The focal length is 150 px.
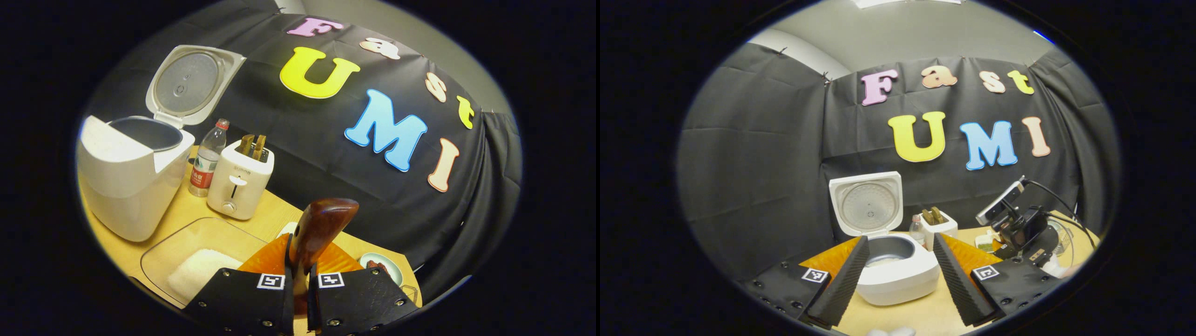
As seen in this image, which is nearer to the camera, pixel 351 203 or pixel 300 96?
pixel 351 203

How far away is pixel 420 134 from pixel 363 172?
382 millimetres

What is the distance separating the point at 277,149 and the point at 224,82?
0.390m

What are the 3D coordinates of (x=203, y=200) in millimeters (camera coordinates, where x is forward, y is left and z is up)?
(324, 246, -86)

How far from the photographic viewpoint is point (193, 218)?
0.834 feet

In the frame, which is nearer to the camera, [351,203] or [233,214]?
[351,203]

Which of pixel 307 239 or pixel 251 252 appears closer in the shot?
pixel 307 239

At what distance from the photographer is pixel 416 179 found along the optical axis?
1.781ft

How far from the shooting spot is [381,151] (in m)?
0.559

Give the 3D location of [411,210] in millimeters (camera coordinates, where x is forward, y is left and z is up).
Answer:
(549, -539, -213)

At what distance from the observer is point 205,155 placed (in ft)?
0.951

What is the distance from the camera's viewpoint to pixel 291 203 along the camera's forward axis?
2.086 ft

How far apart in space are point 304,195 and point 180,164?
0.489m

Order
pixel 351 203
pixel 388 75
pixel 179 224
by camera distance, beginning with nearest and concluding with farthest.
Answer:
pixel 351 203, pixel 179 224, pixel 388 75

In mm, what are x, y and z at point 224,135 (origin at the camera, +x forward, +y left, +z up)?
(298, 168, 92)

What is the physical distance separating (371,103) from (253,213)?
0.653 meters

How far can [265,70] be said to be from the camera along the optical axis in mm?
546

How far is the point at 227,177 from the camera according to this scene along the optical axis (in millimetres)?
284

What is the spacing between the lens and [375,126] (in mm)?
549

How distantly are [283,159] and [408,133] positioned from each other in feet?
1.909

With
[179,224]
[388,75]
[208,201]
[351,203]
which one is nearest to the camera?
[351,203]

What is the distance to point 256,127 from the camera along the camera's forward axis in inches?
23.67

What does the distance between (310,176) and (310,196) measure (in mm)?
99
